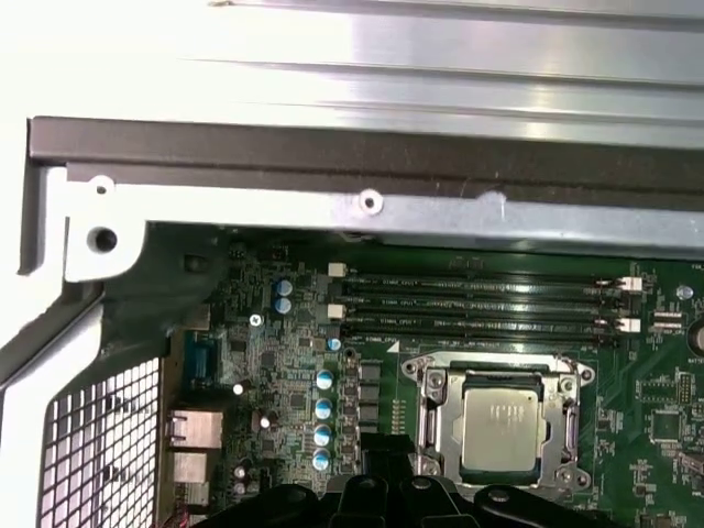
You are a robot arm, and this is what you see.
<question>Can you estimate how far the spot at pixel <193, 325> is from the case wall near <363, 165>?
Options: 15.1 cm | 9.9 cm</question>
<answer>15.1 cm</answer>
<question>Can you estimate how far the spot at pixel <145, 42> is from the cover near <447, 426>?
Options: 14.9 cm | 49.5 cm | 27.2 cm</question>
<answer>27.2 cm</answer>
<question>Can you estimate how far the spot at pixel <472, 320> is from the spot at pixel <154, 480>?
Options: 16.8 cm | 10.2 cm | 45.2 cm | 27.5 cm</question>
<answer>16.8 cm</answer>
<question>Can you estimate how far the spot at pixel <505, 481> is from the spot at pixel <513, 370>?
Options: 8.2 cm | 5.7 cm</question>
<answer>5.7 cm</answer>
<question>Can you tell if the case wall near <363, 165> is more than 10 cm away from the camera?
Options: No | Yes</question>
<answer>No</answer>
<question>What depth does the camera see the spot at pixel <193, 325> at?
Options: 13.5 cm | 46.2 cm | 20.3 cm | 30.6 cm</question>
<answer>20.3 cm</answer>
